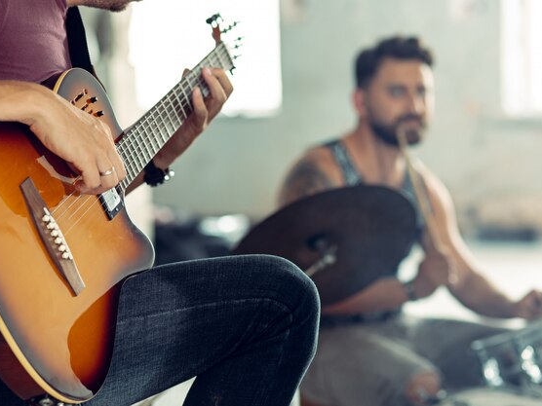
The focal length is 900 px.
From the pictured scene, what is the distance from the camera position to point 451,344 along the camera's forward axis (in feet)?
9.77

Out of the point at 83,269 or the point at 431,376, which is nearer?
the point at 83,269

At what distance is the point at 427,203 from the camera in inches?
128

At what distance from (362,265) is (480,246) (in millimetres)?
4652

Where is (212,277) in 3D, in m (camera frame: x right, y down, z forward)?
(-0.09, 0.12, 1.39)

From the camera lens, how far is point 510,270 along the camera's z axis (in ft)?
19.5

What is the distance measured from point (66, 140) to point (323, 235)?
3.95ft

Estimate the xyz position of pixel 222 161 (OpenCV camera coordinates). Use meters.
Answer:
(-0.45, -0.39, 8.46)

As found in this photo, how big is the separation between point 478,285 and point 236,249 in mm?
1182

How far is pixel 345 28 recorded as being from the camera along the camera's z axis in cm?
789

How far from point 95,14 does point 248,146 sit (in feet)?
12.2

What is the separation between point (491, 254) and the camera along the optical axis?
6.57 meters

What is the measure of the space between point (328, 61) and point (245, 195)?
1.44m

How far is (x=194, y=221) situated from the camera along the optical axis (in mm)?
6104

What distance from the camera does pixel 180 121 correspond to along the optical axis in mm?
1719

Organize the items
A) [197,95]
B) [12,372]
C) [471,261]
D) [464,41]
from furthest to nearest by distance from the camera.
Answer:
[464,41]
[471,261]
[197,95]
[12,372]

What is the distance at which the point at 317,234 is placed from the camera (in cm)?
235

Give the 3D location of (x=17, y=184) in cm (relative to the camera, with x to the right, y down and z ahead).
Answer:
(-34, -3, 122)

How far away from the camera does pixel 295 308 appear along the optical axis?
1.40 m

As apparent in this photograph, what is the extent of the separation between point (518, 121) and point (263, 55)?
2.38 metres

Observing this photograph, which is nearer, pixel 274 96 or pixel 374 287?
pixel 374 287

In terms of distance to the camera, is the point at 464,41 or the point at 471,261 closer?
the point at 471,261

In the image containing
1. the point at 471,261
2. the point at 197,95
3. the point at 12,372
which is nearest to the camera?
the point at 12,372
